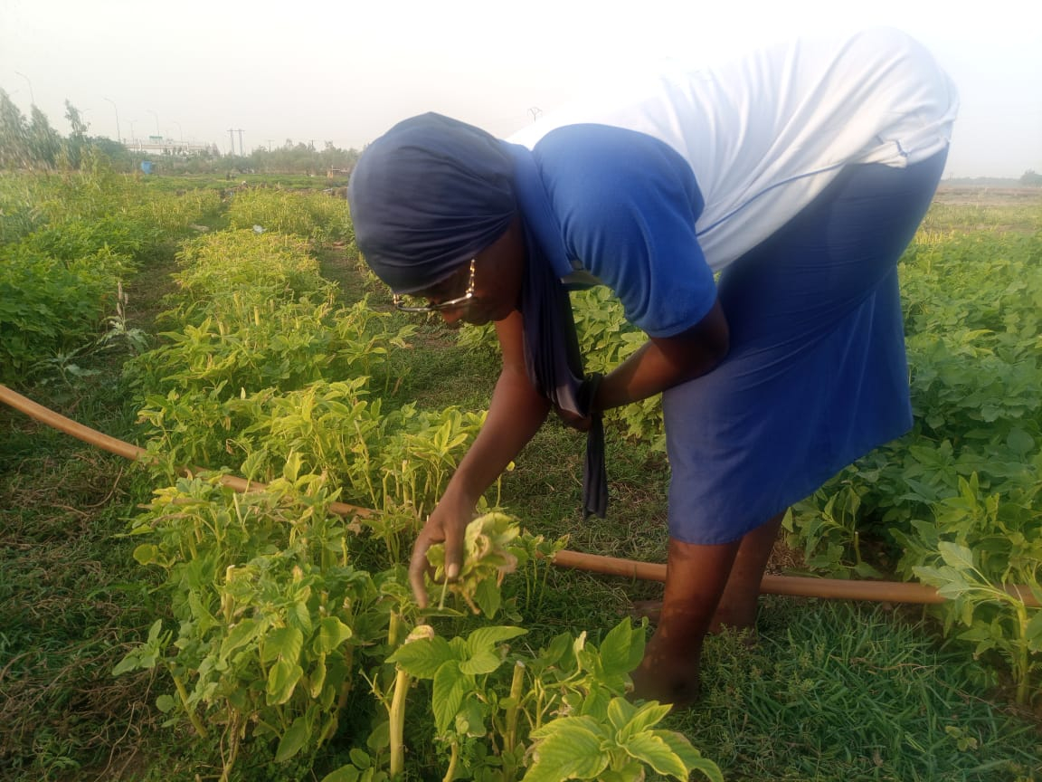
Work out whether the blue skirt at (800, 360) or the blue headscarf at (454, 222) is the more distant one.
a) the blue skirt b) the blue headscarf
a
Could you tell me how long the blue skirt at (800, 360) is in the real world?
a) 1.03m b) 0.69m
b
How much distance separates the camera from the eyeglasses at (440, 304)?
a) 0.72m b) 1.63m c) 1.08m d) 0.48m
c
